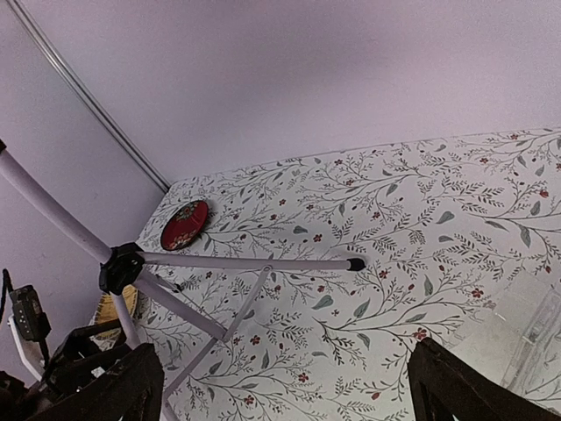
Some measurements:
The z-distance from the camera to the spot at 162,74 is 24.4 in.
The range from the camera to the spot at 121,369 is 2.8 in.
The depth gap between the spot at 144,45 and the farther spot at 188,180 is 14.2 in.
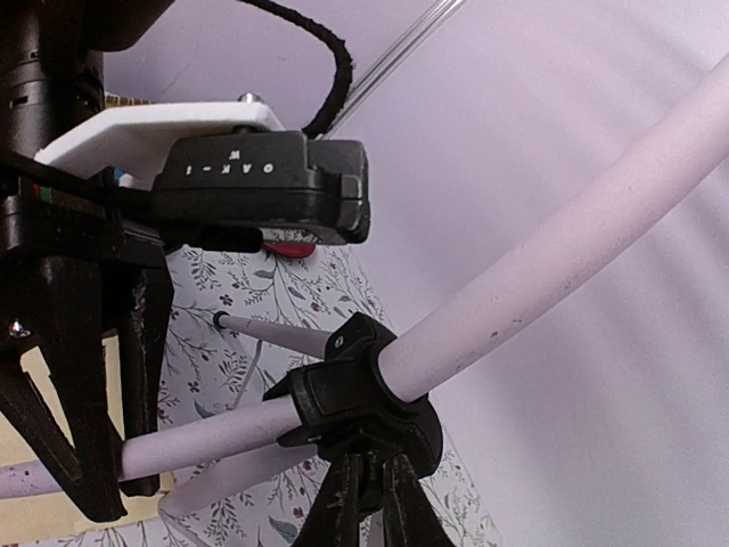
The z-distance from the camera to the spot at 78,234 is 3.4 in.
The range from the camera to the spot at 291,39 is 25.2 in.
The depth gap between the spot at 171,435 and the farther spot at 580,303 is 15.3 in.
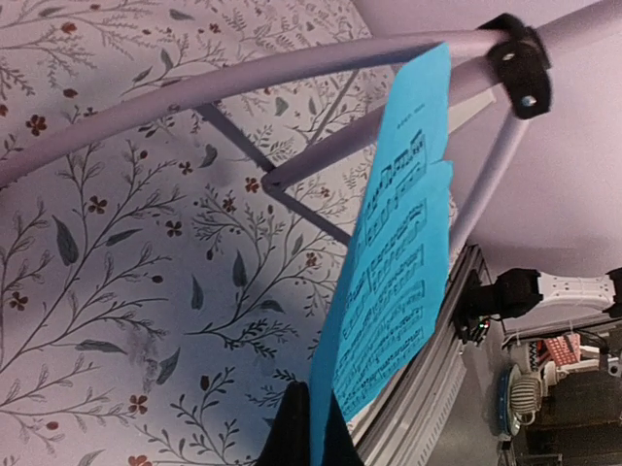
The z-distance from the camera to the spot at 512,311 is 20.5 in.
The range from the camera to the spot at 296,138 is 14.7 in.
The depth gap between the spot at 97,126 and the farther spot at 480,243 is 26.0 in.
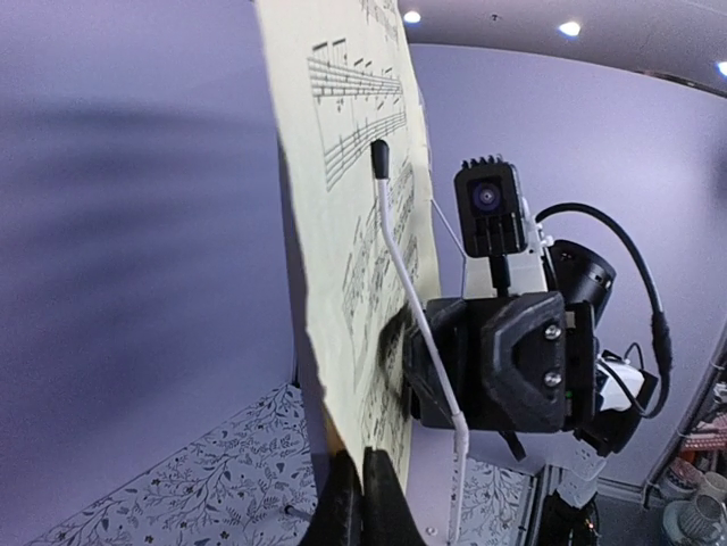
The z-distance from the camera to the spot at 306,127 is 2.7 in.
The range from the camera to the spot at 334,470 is 3.1 in.
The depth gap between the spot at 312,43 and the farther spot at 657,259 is 22.0 in.
